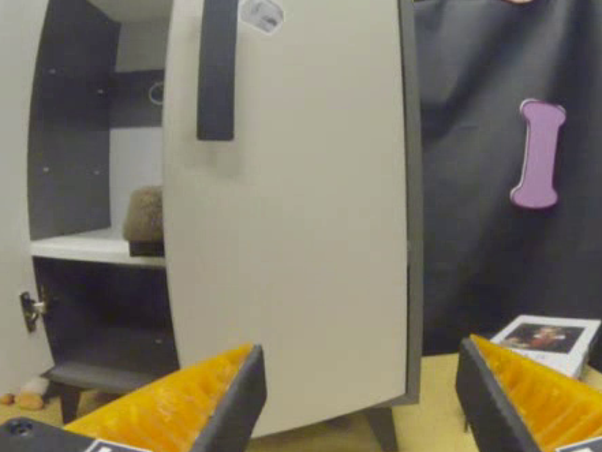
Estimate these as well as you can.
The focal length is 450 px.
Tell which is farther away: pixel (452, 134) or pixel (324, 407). pixel (452, 134)
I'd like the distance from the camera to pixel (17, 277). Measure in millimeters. 479
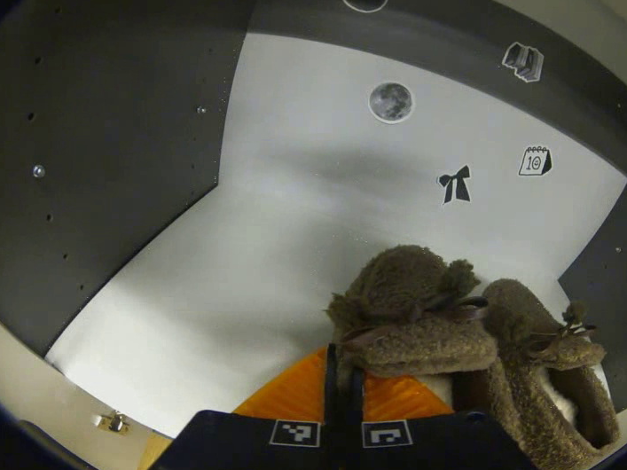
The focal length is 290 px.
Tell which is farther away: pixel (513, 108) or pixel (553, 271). pixel (553, 271)
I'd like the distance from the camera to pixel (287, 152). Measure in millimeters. 292
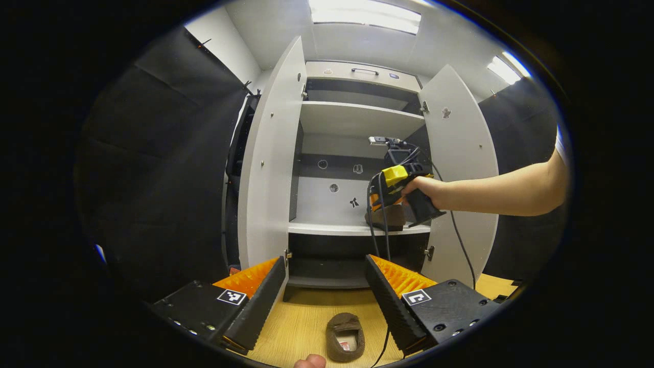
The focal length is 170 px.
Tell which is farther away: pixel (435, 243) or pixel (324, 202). pixel (324, 202)
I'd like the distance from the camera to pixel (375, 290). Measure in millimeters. 101
